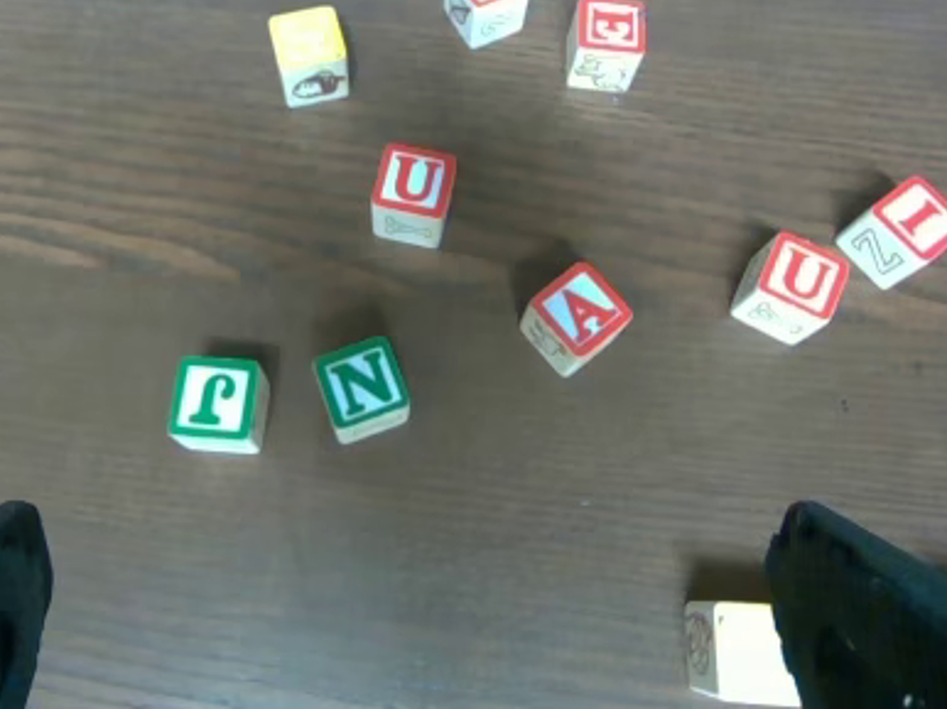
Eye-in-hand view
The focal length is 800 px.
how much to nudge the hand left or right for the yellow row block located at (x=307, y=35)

The off-center distance of the yellow row block located at (x=307, y=35) from the gripper centerline is 4.2 cm to the left.

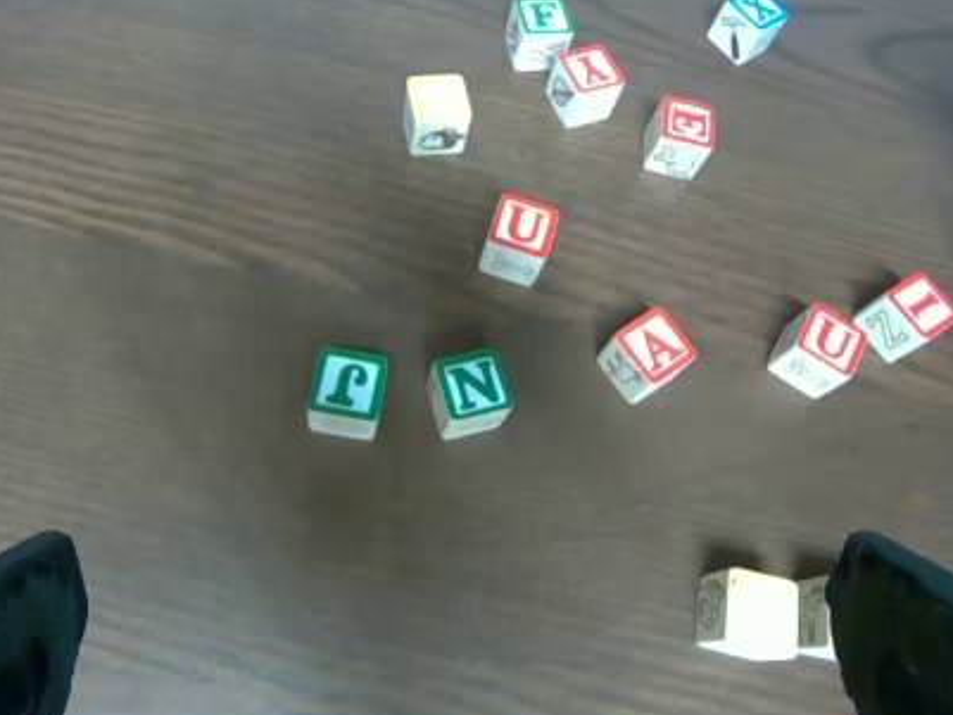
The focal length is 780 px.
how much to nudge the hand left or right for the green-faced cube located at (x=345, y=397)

The off-center distance of the green-faced cube located at (x=345, y=397) from the gripper centerline is 4.4 cm to the left.

